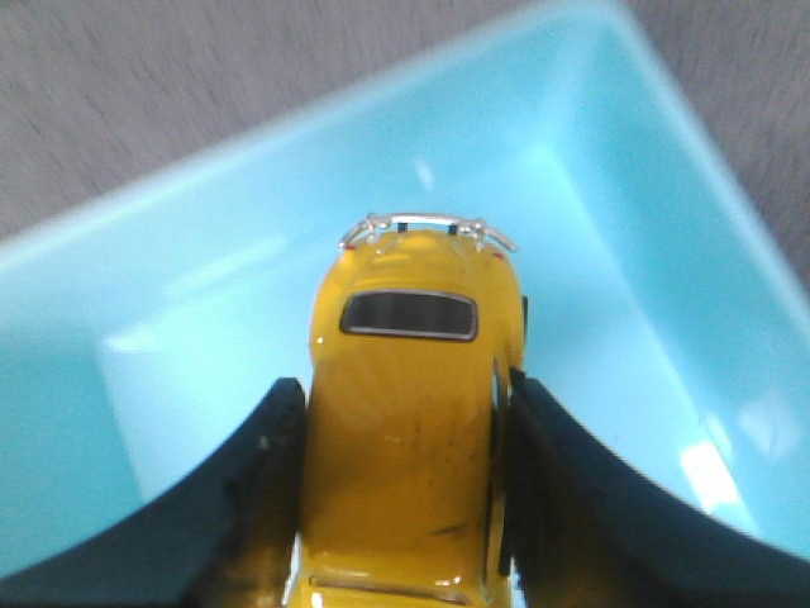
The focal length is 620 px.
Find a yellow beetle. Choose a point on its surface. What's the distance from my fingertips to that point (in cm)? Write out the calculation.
Where the fingertips would meet: pixel (403, 456), depth ≈ 11.6 cm
Yellow beetle: pixel (418, 335), depth ≈ 10.8 cm
Forward = object depth - fingertip depth = 10.8 - 11.6 = -0.8 cm
Right of the fingertips ≈ 0.3 cm
Down from the fingertips ≈ -2.3 cm
Straight-line distance = sqrt(forward^2 + right^2 + down^2) = sqrt((-0.8)^2 + 0.3^2 + (-2.3)^2) = 2.5 cm
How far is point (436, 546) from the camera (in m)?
0.098
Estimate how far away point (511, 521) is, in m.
0.102
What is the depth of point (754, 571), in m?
0.062
